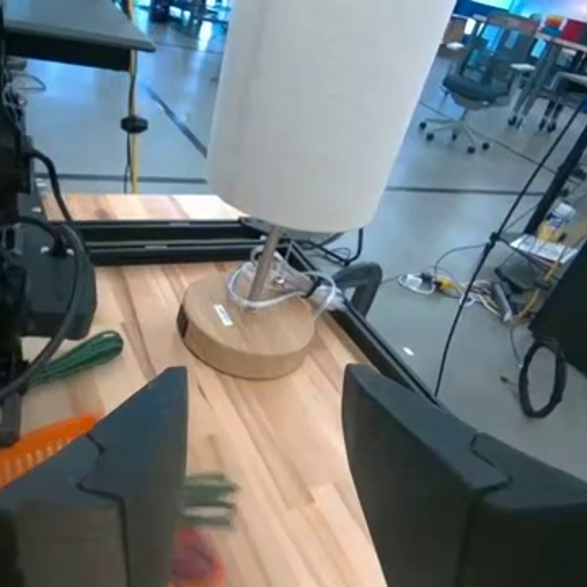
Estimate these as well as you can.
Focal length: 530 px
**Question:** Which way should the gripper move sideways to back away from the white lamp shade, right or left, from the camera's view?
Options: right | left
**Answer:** left

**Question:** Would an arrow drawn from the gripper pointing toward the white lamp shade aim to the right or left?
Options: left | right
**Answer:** right

